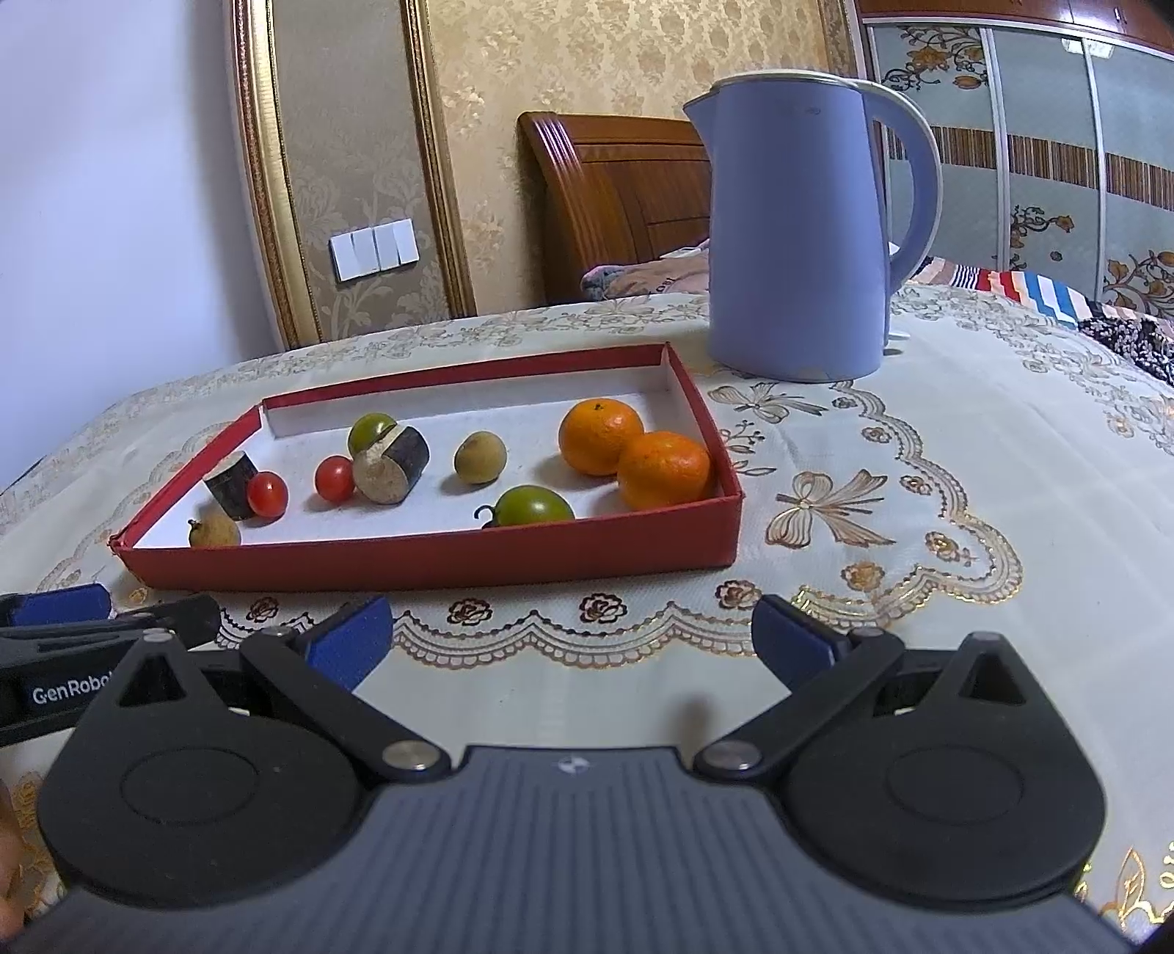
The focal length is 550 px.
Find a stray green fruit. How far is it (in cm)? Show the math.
Pixel: (478, 461)
Edges: (464, 480), (497, 436)
Size in the image = √((497 - 464)² + (480 - 436)²) = 55 px
Real size ≈ 2.9 cm
Depth = focal length × real size / size in the image = 550 × 2.9 / 55 = 29.0 cm
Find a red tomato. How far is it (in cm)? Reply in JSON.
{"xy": [332, 478], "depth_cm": 29.2}
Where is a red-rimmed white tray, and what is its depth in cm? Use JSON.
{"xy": [425, 541], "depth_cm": 20.7}
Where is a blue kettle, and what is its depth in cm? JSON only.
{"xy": [805, 273], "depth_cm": 34.7}
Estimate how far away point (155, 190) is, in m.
0.703
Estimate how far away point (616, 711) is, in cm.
16.4
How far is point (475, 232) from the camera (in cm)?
114.3
